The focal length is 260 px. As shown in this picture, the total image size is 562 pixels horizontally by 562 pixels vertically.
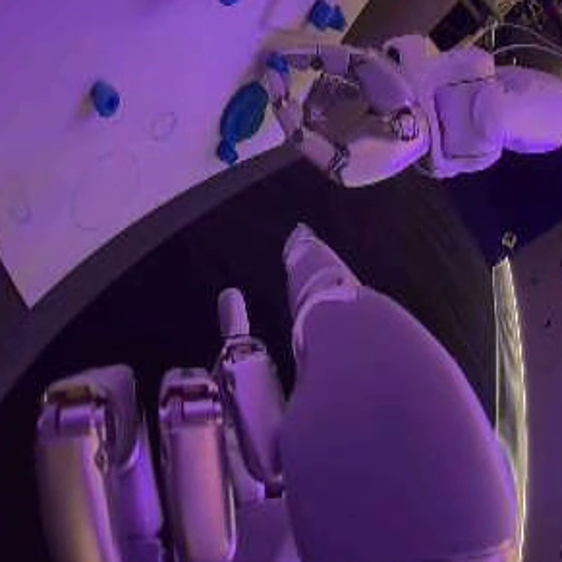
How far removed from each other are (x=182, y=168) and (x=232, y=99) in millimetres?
77

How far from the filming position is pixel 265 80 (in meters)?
0.261

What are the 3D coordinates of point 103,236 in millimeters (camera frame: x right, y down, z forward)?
(-168, -40, 216)

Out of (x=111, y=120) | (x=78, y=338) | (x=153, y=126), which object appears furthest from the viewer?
(x=78, y=338)

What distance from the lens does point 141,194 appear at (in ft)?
0.758

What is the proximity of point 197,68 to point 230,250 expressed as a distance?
0.875 ft

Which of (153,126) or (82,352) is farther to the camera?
(82,352)

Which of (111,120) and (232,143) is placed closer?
(111,120)

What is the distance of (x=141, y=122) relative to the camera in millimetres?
175

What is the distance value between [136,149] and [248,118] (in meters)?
0.125

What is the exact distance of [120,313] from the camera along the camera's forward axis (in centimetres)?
29.6

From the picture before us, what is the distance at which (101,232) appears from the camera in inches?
8.32

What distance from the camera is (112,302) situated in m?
0.291

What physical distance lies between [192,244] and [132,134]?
8.43 inches

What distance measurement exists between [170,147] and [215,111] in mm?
52

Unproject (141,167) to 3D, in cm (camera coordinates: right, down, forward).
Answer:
(-12.2, -8.4, 20.8)

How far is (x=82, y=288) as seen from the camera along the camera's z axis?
0.792 ft

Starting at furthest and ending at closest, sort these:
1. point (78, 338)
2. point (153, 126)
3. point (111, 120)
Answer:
point (78, 338)
point (153, 126)
point (111, 120)

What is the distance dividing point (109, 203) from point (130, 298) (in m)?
0.139

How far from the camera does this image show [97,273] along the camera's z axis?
10.10 inches

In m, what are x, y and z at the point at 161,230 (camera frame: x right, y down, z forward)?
(-0.162, -0.059, 0.335)

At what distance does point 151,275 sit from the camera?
33.3cm
